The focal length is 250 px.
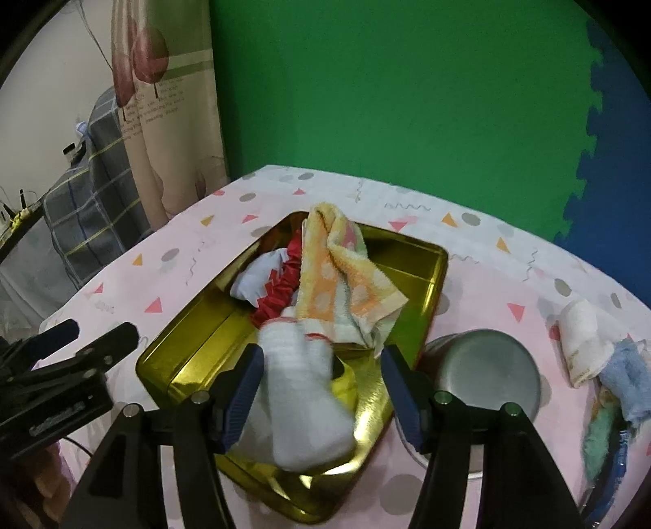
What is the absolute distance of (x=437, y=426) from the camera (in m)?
0.065

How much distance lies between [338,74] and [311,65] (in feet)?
0.218

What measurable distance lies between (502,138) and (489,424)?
0.375 meters

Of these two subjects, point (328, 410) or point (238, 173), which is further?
point (238, 173)

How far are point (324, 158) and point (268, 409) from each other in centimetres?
47.5

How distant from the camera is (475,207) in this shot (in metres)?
0.336

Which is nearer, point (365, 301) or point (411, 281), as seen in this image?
point (365, 301)

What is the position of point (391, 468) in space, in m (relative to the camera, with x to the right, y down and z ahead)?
(0.049, 0.129, 0.132)

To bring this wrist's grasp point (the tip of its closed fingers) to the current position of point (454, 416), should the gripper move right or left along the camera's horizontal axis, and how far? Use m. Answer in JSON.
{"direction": "right", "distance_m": 0.042}

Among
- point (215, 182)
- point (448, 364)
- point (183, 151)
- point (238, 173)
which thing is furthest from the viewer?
point (238, 173)

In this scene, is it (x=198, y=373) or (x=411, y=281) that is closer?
(x=198, y=373)

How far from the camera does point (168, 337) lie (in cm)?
17.8

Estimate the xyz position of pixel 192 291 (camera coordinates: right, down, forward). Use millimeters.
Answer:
(-151, 13, 268)

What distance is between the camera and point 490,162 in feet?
0.922

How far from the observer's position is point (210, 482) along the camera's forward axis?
41mm

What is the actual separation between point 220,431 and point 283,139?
0.573 m

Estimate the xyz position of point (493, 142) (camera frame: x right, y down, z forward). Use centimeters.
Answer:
(25.3, -20.2, 25.9)

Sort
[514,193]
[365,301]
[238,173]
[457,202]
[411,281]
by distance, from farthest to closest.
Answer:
[238,173]
[457,202]
[514,193]
[411,281]
[365,301]

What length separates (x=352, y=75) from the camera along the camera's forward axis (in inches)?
12.68

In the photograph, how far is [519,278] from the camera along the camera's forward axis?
23.1 cm

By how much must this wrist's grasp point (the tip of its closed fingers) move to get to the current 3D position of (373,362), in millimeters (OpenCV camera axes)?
(41, 29, 61)

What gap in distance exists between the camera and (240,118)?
1.743 ft

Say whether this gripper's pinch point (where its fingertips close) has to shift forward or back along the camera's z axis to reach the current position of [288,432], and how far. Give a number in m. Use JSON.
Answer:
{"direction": "back", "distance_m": 0.026}

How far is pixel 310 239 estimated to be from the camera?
0.679ft

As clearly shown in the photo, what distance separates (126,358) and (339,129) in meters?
0.491

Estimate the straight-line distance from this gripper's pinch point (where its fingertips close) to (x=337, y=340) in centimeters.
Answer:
5.2

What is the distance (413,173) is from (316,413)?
15.58 inches
